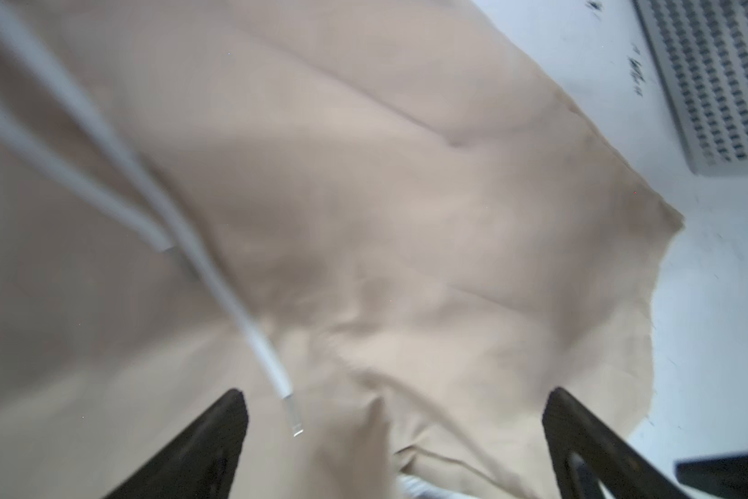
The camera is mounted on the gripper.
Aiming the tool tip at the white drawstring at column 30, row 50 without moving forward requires 0.166 m to the left and 0.093 m up.
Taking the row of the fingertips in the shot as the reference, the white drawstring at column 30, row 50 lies above it.
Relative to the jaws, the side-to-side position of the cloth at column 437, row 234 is 0.031 m to the right.
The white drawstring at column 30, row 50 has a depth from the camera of 0.142 m.
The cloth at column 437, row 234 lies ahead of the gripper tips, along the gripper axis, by 0.122 m.
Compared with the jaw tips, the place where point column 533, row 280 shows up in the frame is higher.
